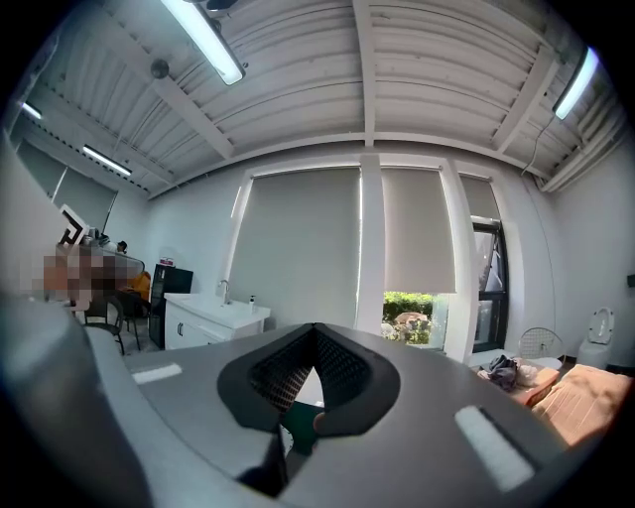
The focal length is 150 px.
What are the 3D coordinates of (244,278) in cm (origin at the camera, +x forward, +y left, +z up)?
(165.3, 84.0, -32.0)

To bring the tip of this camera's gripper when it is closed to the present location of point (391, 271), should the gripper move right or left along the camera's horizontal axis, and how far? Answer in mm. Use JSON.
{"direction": "right", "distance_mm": 728}

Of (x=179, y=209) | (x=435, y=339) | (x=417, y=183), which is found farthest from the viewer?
(x=179, y=209)

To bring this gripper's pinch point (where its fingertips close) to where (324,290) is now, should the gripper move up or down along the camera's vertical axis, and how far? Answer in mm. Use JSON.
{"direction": "down", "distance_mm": 326}

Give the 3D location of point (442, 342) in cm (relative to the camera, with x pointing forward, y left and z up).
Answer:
(116.9, -137.6, -99.5)

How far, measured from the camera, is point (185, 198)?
7.271ft

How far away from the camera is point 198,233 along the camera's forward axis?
6.016 feet

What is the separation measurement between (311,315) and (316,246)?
2.279ft

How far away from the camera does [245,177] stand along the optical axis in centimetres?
188.6

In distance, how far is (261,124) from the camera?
1450 mm

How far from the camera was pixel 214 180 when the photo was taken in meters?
2.054

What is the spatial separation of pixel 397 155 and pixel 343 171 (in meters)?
0.659

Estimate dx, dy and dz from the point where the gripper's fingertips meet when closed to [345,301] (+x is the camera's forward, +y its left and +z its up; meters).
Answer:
(1.247, -0.294, -0.419)

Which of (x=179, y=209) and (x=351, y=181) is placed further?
(x=179, y=209)

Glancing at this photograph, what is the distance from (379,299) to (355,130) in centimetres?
174.1

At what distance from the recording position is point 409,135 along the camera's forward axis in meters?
1.194

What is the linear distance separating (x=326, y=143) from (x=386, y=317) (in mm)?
2150

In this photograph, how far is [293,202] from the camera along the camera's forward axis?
1.741m

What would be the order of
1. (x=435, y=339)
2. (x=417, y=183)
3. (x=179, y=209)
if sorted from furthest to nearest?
(x=179, y=209) → (x=417, y=183) → (x=435, y=339)

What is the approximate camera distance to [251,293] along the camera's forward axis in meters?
1.587

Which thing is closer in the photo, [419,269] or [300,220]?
[419,269]

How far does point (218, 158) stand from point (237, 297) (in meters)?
2.137

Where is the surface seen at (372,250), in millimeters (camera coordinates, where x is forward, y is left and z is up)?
(1248, -499, 8)

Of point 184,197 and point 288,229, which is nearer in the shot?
point 288,229

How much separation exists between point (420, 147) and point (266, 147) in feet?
6.163

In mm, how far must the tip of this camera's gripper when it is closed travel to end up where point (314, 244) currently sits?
1453

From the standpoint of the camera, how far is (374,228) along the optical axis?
50.67 inches
